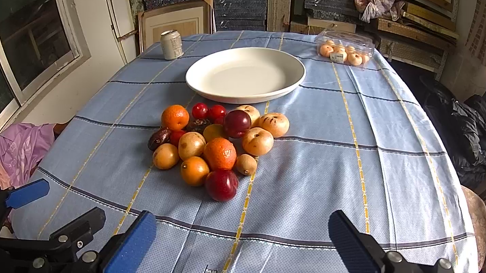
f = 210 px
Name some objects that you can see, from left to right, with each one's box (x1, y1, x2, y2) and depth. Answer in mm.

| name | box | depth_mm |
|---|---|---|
| brown dried date | [148, 127, 171, 151] | 306 |
| yellow round pear | [153, 143, 179, 170] | 286 |
| orange citrus fruit | [161, 105, 189, 131] | 324 |
| red cherry | [169, 130, 187, 148] | 309 |
| yellow round pear | [178, 132, 206, 161] | 278 |
| orange citrus fruit | [180, 156, 209, 186] | 255 |
| brown dried date | [184, 119, 211, 134] | 328 |
| white oval plate | [186, 47, 306, 104] | 460 |
| red cherry | [192, 103, 209, 119] | 345 |
| orange citrus fruit | [204, 137, 237, 171] | 263 |
| red cherry | [205, 169, 238, 202] | 240 |
| red cherry | [208, 105, 226, 121] | 345 |
| red cherry | [223, 110, 252, 138] | 282 |
| yellow round pear | [236, 105, 260, 127] | 322 |
| yellow round pear | [258, 112, 290, 137] | 304 |
| clear plastic egg carton | [315, 26, 374, 68] | 499 |

